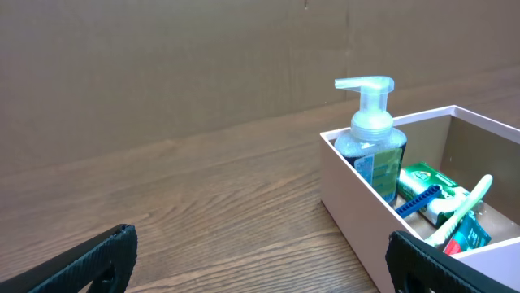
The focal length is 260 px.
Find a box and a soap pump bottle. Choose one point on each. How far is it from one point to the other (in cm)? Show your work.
Box: pixel (466, 145), depth ≈ 33.0 cm
Soap pump bottle: pixel (370, 146), depth ≈ 27.8 cm
Gap in the image plane ≈ 14.4 cm
Depth gap = 33.0 − 27.8 = 5.2 cm
Straight-line distance = √(gap in the image plane² + depth gap²) = √(14.4² + 5.2²) = 15.3 cm
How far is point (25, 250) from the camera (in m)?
0.35
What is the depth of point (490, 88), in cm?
62.5
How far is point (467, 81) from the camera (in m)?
0.68
